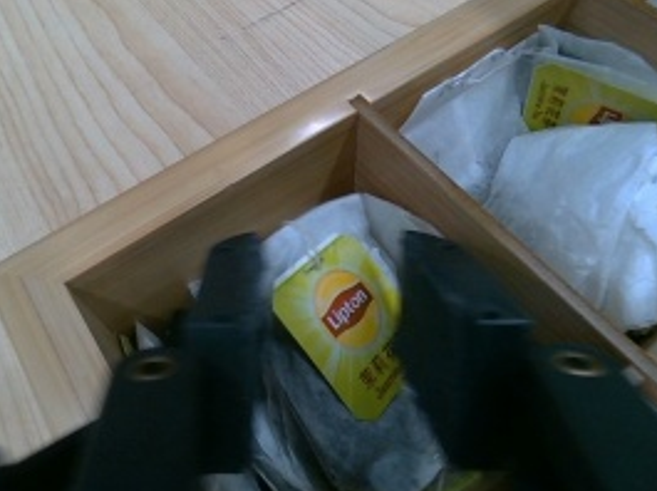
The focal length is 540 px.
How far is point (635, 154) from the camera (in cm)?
10.2
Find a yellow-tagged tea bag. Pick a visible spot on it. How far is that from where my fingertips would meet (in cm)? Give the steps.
Where the fingertips would meet: at (326, 269), depth ≈ 11.2 cm
Yellow-tagged tea bag: at (338, 301), depth ≈ 9.2 cm
Ahead = object depth - fingertip depth = 9.2 - 11.2 = -2.0 cm
Right of the fingertips ≈ 0.0 cm
Down from the fingertips ≈ 0.4 cm
Total distance = √(ahead² + right² + down²) = √((-2.0)² + 0.0² + 0.4²) = 2.0 cm
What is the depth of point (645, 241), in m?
0.097
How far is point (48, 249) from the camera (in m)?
0.098
